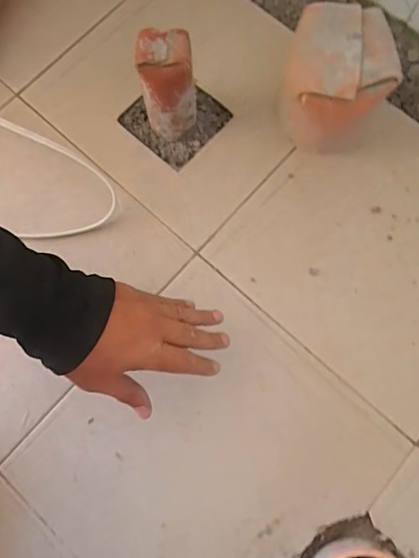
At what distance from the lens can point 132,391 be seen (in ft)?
1.273

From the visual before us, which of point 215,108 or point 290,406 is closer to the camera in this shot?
point 290,406

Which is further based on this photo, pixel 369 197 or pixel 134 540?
pixel 369 197

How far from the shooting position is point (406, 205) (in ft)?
1.687

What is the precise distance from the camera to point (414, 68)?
1.860 feet

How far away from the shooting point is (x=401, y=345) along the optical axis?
0.484m

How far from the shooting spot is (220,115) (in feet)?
1.759

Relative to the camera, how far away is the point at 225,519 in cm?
45.8

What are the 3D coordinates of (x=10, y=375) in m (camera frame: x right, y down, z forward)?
(-0.207, 0.100, 0.474)

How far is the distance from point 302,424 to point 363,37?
384 millimetres

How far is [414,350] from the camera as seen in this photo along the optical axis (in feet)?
1.586

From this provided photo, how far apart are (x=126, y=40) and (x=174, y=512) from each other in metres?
0.544

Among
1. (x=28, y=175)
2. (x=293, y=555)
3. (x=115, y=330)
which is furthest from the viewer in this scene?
(x=28, y=175)

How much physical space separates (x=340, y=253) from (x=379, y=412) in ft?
0.560

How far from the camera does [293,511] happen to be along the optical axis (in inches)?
18.05

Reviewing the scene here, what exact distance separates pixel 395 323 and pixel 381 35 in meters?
0.289

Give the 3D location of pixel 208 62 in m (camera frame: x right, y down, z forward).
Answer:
(-0.001, -0.276, 0.553)

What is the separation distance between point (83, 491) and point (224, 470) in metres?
0.142

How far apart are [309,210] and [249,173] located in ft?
0.270

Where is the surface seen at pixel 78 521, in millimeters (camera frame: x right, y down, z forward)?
(-128, 235, 455)

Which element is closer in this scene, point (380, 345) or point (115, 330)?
point (115, 330)

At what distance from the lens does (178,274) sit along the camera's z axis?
50.3 centimetres

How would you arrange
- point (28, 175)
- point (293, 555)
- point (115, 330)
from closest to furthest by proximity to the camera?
1. point (115, 330)
2. point (293, 555)
3. point (28, 175)
